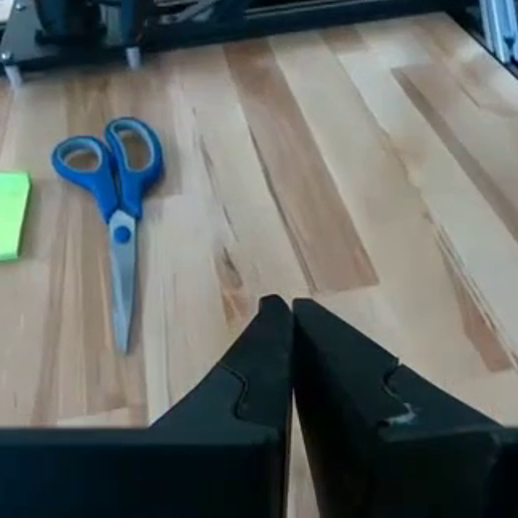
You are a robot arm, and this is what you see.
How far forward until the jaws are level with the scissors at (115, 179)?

Around 25.0 centimetres forward.

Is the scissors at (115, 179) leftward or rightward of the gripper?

That's left.

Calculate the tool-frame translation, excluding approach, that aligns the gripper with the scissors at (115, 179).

You'd move 10.5 centimetres left and 3.0 centimetres down.

